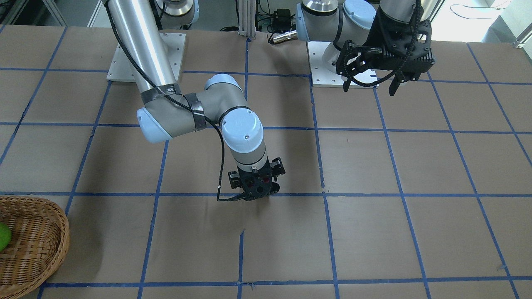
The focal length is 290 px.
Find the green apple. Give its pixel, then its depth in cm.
(6, 234), 71.7 cm
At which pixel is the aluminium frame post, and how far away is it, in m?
(247, 8), 1.090 m
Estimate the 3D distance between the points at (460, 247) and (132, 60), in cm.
94.5
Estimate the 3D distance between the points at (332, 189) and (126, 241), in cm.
59.2
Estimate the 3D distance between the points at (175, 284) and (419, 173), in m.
0.780
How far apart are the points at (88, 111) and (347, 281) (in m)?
0.964
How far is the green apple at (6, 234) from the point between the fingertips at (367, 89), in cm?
92.1
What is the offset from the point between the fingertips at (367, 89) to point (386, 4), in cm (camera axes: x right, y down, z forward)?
-2.9, -8.9, -16.4
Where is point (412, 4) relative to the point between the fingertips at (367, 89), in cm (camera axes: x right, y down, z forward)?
-0.2, -7.8, -18.6
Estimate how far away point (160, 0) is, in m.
0.888
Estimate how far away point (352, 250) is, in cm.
79.0
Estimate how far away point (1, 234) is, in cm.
70.5
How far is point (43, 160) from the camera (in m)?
0.877
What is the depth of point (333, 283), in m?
0.743
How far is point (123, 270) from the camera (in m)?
0.736
